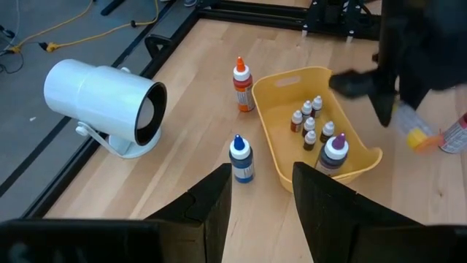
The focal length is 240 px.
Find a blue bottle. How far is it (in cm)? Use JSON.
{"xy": [241, 153], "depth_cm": 31.9}
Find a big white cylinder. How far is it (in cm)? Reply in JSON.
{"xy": [96, 94], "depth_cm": 33.5}
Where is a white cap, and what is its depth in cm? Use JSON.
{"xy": [328, 128], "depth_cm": 38.8}
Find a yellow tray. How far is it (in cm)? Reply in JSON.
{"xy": [282, 90], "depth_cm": 44.0}
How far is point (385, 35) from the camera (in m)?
0.281
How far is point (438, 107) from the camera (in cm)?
43.3
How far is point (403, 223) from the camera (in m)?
0.057
